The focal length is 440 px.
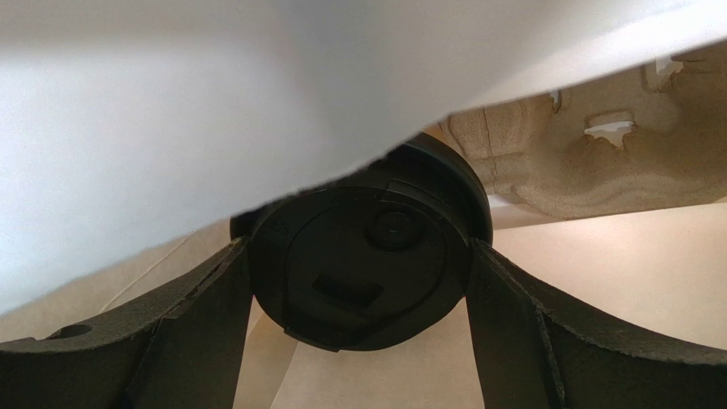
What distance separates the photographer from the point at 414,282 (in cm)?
14.2

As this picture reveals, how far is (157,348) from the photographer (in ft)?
0.25

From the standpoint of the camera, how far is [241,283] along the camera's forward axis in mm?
128

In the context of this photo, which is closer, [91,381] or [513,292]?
[91,381]

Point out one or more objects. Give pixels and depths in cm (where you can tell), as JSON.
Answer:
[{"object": "takeout coffee", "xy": [368, 285], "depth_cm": 14.4}, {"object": "pulp cup carrier", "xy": [617, 152]}]

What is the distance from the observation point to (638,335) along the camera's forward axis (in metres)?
0.07

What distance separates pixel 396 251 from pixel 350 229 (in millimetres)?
16

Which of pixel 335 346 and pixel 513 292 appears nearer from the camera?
pixel 513 292

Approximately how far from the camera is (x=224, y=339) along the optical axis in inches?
4.46

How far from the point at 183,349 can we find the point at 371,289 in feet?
0.22

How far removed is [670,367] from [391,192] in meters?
0.09

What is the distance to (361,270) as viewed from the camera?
0.14 m

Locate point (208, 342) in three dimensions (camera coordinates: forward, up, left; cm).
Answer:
(10.2, -3.2, 3.6)

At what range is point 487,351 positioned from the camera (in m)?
0.12

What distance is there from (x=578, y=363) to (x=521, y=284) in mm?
32

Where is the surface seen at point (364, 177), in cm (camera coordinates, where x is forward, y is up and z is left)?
(13.3, 0.8, 0.0)

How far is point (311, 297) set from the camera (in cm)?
14.5

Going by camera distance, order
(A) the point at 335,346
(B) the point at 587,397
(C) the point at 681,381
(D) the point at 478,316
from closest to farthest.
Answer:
(C) the point at 681,381 → (B) the point at 587,397 → (D) the point at 478,316 → (A) the point at 335,346
